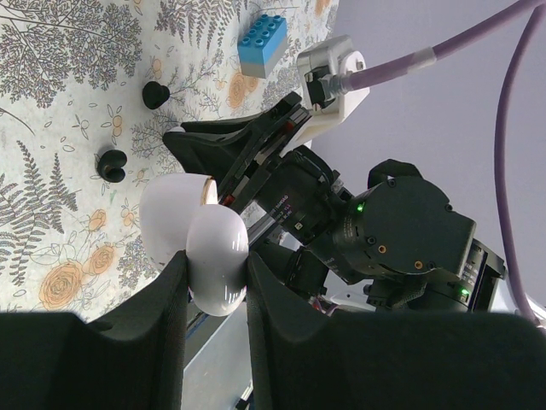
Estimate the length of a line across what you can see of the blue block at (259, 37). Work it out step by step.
True size ≈ 3.6 cm
Edge pixels: (250, 30), (274, 49)
Size in the image = √((274 - 250)² + (49 - 30)²) = 31 px
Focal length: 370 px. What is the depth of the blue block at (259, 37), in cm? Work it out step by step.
Depth = focal length · true size / size in the image = 370 · 3.6 / 31 = 43.0 cm
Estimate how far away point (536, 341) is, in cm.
3.3
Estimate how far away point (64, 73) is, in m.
0.232
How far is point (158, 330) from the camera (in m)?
0.071
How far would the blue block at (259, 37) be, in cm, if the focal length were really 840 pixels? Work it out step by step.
Depth = focal length · true size / size in the image = 840 · 3.6 / 31 = 97.5 cm
